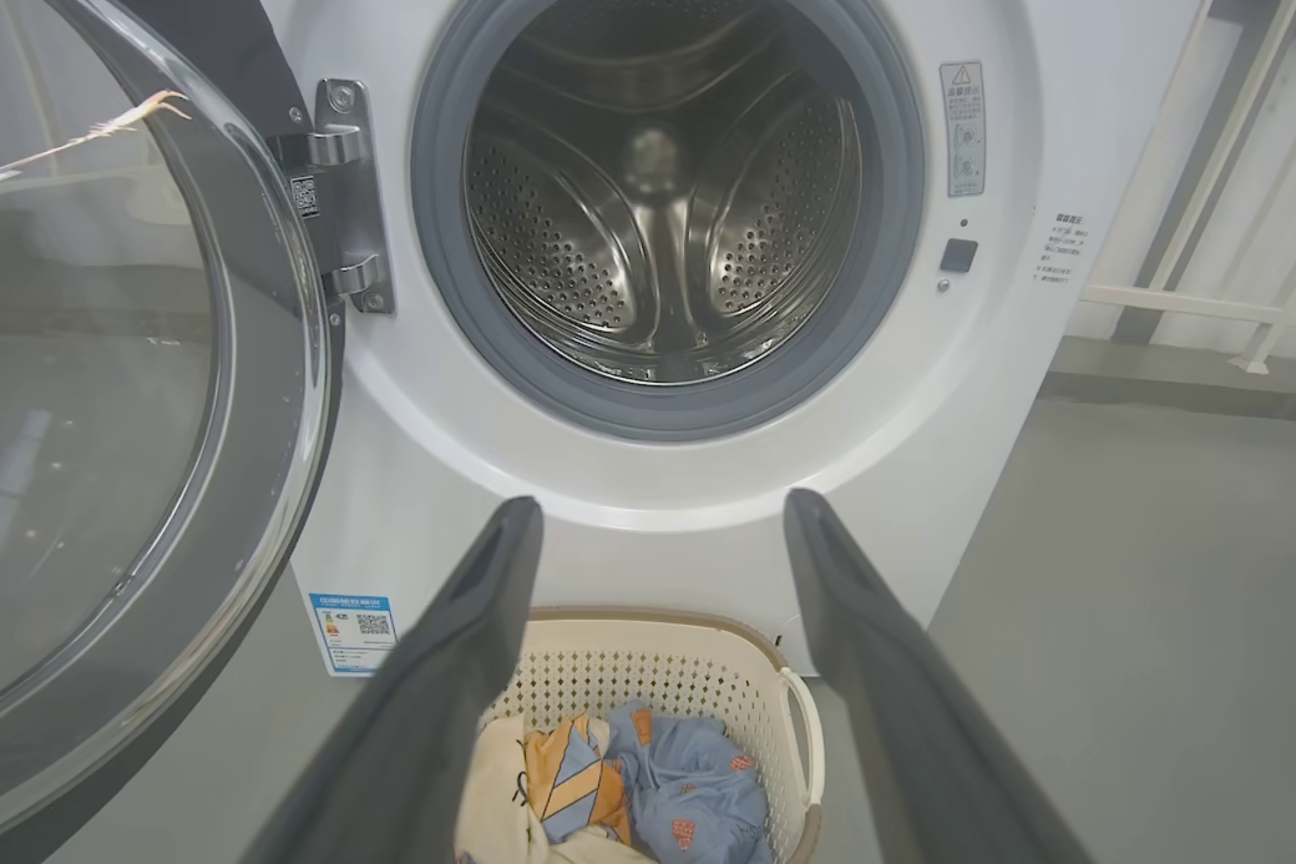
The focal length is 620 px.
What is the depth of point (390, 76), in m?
0.335
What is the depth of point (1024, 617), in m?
0.743
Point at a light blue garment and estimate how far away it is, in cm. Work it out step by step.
Location: (699, 803)
Edge pixels: (624, 782), (757, 782)
Span in pixels = 757 - 624 = 133 px
Actual span ~ 10.2 cm
Distance from the camera = focal length * actual span / span in pixels = 620 * 10.2 / 133 = 47.5 cm
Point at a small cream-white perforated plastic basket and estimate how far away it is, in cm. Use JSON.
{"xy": [606, 656], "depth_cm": 53.3}
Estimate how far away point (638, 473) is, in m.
0.488
